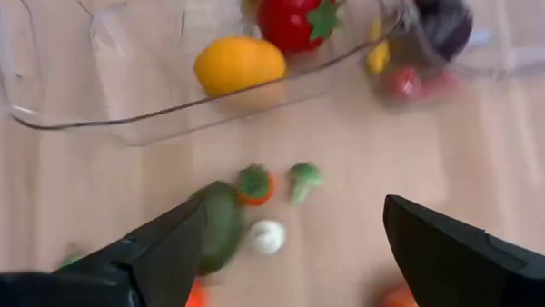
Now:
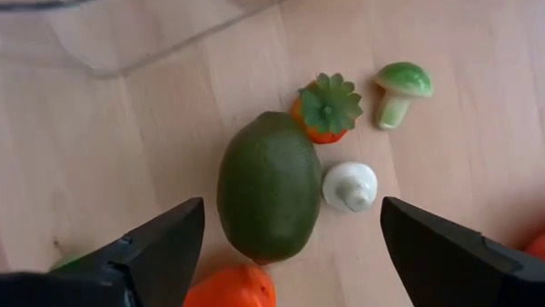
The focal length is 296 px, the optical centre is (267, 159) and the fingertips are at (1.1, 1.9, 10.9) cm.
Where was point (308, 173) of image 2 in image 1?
[235, 221]
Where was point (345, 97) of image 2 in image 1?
[264, 178]
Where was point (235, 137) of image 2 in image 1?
[196, 192]
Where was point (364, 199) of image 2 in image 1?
[276, 245]
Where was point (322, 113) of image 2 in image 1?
[249, 186]
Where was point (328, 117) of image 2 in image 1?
[252, 189]
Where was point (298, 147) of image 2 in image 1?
[231, 204]
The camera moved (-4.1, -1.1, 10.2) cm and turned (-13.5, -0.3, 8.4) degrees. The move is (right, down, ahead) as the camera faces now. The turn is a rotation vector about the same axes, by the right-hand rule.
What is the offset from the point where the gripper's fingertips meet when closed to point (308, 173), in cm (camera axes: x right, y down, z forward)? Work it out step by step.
Same point in image 1: (235, 221)
Lens distortion: small
With the camera's turn undone = (235, 221) rotated by (13.5, 0.3, -8.4) degrees = (241, 154)
Disparity in x = 241 - 308 = -67 px
Pixels from centre = 241 - 267 = -26 px
Depth = (focal length * move right - pixels from centre * move ahead) / disparity = (296 * (-4.1) - (-26) * 10.2) / (-67) = (-1213.6 - (-265.2)) / (-67) = -948.4 / (-67) = 14.2 cm
Right of the camera = (x - centre x) * depth / focal length = (308 - 267) * 14.2 / 296 = 2.0 cm
Down from the camera = (y - centre y) * depth / focal length = (173 - 159) * 14.2 / 296 = 0.7 cm
From the fingertips = (right, down, depth) - fingertips = (2.0, 0.7, 14.2) - (1.1, 1.9, 10.9) = (0.9, -1.2, 3.3) cm
Is that point where the fingertips would close? no
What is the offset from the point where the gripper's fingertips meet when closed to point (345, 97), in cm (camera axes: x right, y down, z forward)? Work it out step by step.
Same point in image 1: (264, 178)
Lens distortion: small
With the camera's turn undone = (264, 178) rotated by (13.5, 0.3, -8.4) degrees = (263, 108)
Disparity in x = 263 - 345 = -82 px
Pixels from centre = 263 - 267 = -4 px
Depth = (focal length * move right - pixels from centre * move ahead) / disparity = (296 * (-4.1) - (-4) * 10.2) / (-82) = (-1213.6 - (-40.8)) / (-82) = -1172.8 / (-82) = 14.3 cm
Right of the camera = (x - centre x) * depth / focal length = (345 - 267) * 14.3 / 296 = 3.8 cm
Down from the camera = (y - centre y) * depth / focal length = (97 - 159) * 14.3 / 296 = -3.0 cm
From the fingertips = (right, down, depth) - fingertips = (3.8, -3.0, 14.3) - (1.1, 1.9, 10.9) = (2.7, -4.9, 3.4) cm
Is that point where the fingertips would close? no
